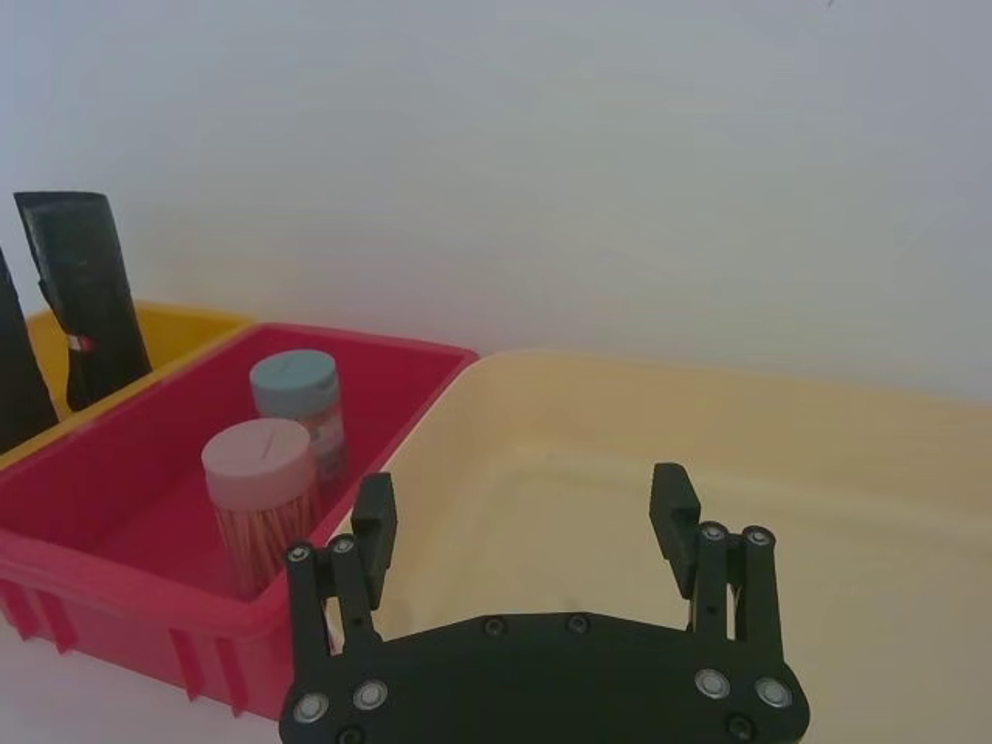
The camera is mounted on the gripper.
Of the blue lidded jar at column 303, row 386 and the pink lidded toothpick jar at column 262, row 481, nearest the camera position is the pink lidded toothpick jar.
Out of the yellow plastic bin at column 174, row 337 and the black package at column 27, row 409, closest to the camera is the black package.
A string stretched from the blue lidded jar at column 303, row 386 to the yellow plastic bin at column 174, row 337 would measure 20 cm.
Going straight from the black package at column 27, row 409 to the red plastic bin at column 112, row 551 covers 9 cm.
